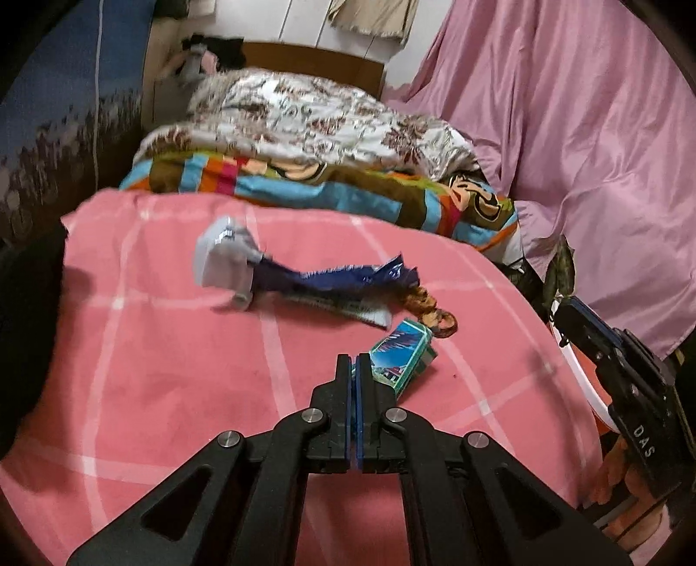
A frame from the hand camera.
> Estimate the extra distance from the camera to pixel [259, 157] compared with pixel [537, 379]. (in millimeters) No need to be exact. Digits only.
409
> nearer the camera? the pink checked bed cover at [174, 383] or pixel [348, 329]
pink checked bed cover at [174, 383]
> From this vantage point, how far off is pixel [553, 389] in millimeters? No need to be exact. Digits only.
168
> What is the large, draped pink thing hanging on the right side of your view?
It looks like a pink curtain.
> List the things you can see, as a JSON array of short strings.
["black gripper", "pink checked bed cover", "crumpled blue and silver packet", "small green and blue box", "brown pieces", "floral bedding", "multicoloured folded blanket", "pink curtain", "wooden headboard", "black device marked DAS", "hand"]
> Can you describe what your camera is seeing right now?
I see my black gripper over a bed with a pink checked cover, where a crumpled packet, a small box and some brown pieces lie, with folded bedding behind and a pink curtain to the right.
> Is pixel [526, 283] further back in the scene than the small green carton at [402, 354]?
Yes.
